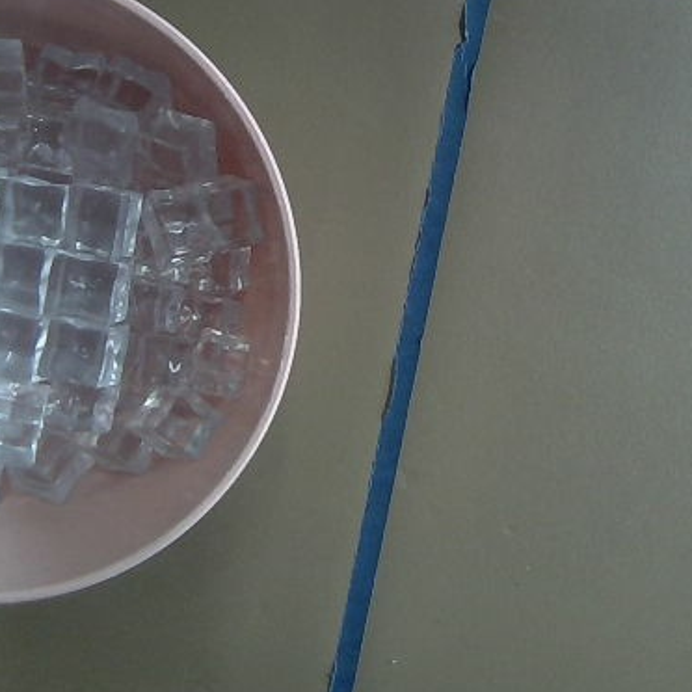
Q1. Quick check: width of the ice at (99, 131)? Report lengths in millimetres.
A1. 26mm

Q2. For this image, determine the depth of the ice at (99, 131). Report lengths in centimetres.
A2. About 30.8cm.

